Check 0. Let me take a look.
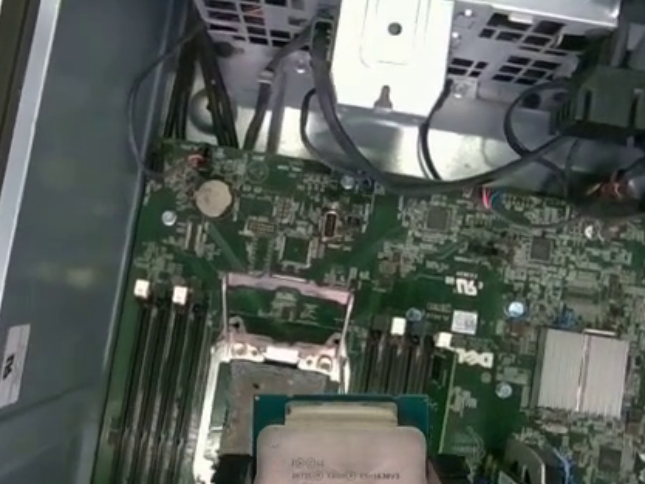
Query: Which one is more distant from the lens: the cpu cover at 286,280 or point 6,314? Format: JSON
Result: {"estimate": "cpu cover at 286,280"}
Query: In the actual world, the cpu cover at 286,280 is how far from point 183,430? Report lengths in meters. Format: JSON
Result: {"estimate_m": 0.10}
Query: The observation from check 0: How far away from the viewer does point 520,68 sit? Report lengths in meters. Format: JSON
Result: {"estimate_m": 0.33}
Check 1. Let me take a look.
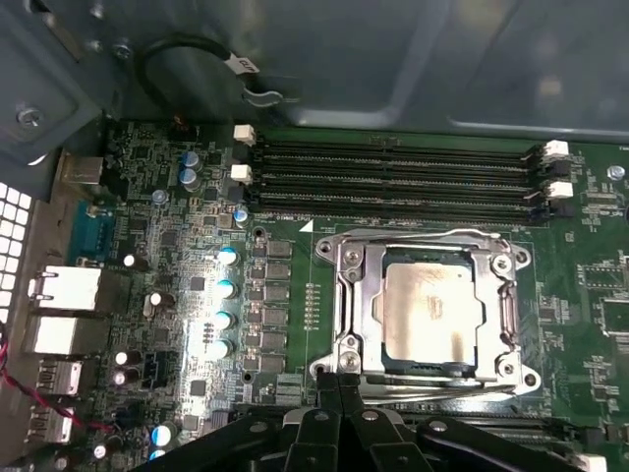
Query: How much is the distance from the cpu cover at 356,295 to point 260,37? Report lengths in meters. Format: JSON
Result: {"estimate_m": 0.11}
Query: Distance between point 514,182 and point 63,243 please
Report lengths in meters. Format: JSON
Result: {"estimate_m": 0.21}
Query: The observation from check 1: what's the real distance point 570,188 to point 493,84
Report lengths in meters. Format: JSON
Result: {"estimate_m": 0.06}
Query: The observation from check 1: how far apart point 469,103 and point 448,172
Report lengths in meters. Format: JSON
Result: {"estimate_m": 0.03}
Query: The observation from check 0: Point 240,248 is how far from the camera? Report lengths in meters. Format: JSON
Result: {"estimate_m": 0.34}
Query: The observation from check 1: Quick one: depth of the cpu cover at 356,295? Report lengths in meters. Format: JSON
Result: {"estimate_m": 0.18}
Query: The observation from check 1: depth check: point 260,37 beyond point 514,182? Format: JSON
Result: {"estimate": false}
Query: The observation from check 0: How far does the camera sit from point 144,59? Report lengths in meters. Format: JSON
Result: {"estimate_m": 0.31}
